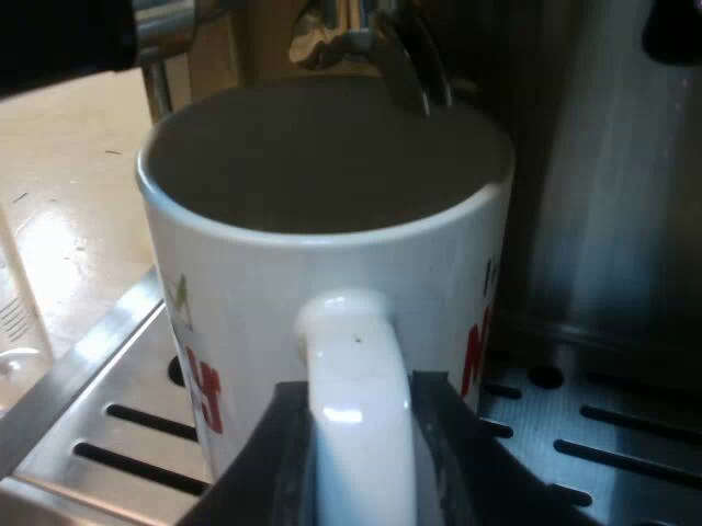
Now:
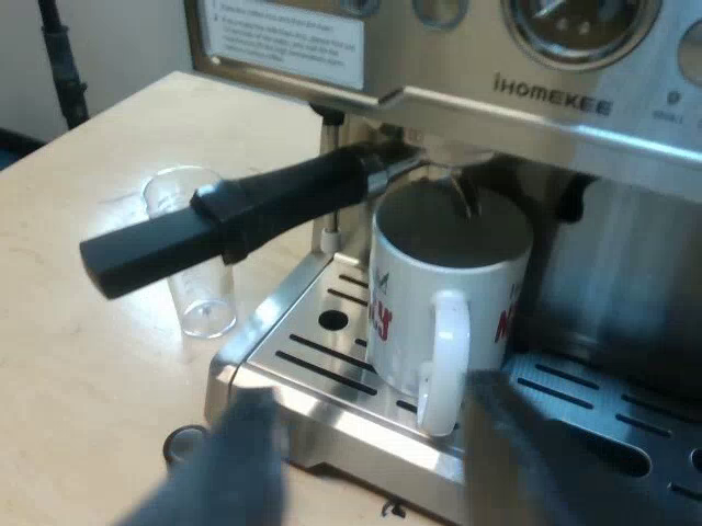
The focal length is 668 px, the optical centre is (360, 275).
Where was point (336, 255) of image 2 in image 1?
hidden
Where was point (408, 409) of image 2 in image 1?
out of view
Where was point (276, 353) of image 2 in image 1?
[78, 449]
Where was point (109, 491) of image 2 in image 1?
out of view
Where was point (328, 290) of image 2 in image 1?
hidden
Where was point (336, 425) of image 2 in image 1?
out of view
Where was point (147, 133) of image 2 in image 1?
out of view
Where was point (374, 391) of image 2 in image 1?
hidden
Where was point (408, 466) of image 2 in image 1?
out of view
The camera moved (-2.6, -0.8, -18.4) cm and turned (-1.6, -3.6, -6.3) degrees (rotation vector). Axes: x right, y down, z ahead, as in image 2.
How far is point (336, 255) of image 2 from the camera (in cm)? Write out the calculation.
Match in image 1: hidden, so can't triangulate
Depth ≈ 45.4 cm
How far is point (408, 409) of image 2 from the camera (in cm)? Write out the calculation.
Match in image 1: out of view, so can't triangulate
Depth ≈ 36.2 cm
